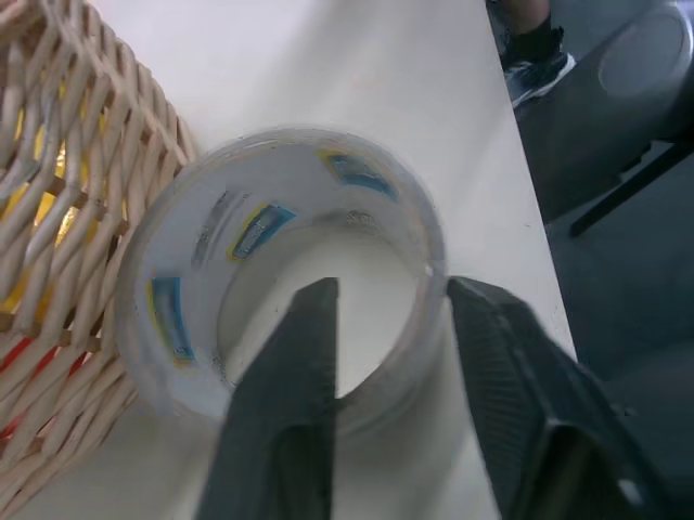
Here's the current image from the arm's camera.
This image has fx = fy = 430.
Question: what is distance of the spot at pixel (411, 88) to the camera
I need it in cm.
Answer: 19.8 cm or so.

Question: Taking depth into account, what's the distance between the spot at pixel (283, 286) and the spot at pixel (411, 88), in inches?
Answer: Somewhere around 4.4 in.

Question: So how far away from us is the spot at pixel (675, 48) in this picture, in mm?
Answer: 263 mm from the camera.

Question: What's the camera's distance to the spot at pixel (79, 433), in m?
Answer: Approximately 0.123 m.

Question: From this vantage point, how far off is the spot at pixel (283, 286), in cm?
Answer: 15.5 cm or so.

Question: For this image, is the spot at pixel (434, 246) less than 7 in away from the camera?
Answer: yes

